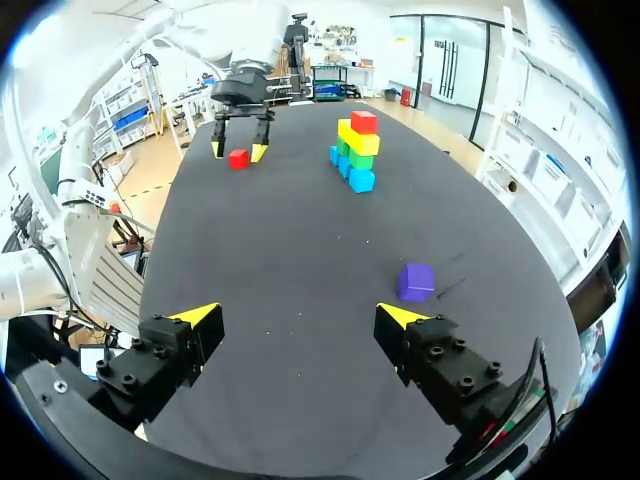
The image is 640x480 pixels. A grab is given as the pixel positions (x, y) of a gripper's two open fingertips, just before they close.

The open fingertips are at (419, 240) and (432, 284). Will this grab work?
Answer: No

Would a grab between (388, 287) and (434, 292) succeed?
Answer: Yes

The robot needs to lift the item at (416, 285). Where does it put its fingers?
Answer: [[393, 275], [432, 295]]

